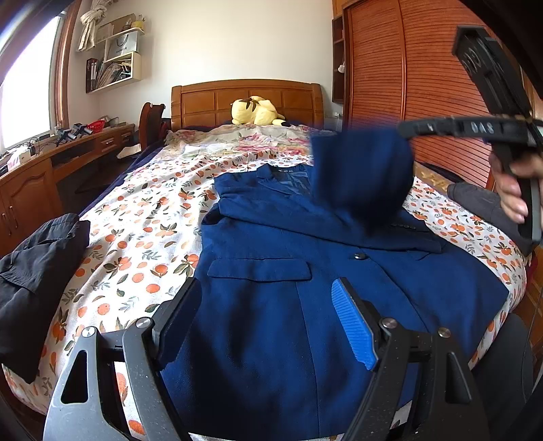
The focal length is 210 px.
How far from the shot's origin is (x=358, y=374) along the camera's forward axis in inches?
5.34

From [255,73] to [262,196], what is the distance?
180.1cm

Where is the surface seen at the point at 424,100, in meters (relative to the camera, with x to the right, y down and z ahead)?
(0.874, -0.702, 0.740)

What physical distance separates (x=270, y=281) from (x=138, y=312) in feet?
0.545

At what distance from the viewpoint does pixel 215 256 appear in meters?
0.287

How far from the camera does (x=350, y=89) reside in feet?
4.624

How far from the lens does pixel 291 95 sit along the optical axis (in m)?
1.696

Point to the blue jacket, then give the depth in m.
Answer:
(288, 305), 0.210 m

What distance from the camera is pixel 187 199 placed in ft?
1.587

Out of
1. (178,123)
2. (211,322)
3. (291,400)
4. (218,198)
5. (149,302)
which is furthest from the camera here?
(178,123)

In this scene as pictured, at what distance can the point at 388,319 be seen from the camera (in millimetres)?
71

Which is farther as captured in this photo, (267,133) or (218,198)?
(267,133)

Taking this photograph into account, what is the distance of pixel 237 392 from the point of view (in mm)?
122

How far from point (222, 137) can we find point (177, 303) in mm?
1493

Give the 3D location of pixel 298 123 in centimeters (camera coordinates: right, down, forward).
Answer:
(28.5, -93.1, 168.4)

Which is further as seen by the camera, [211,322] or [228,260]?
[228,260]

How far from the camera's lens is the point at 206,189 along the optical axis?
0.512 metres

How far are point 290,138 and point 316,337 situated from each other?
4.689ft

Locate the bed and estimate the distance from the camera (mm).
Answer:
(143, 217), 420 mm
